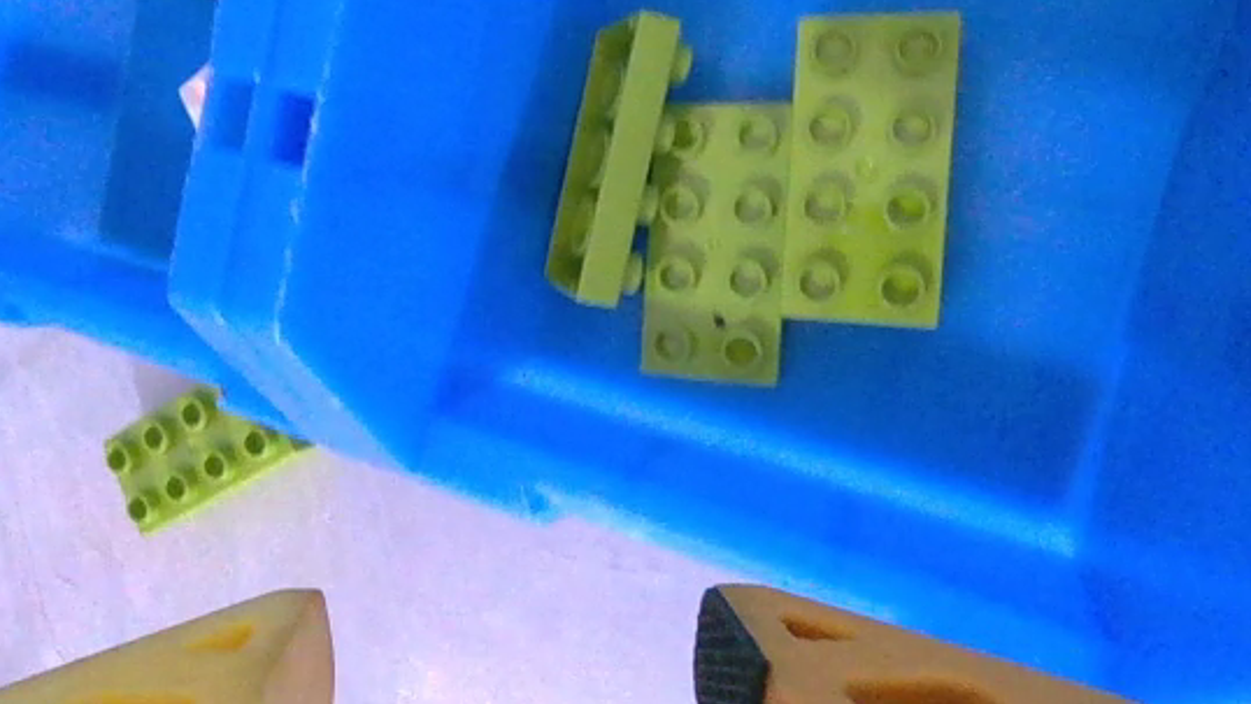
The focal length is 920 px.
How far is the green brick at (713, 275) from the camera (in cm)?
21.0
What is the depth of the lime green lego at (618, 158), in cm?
20.1
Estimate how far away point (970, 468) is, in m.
0.198
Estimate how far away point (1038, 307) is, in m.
0.193
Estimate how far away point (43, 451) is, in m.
0.311
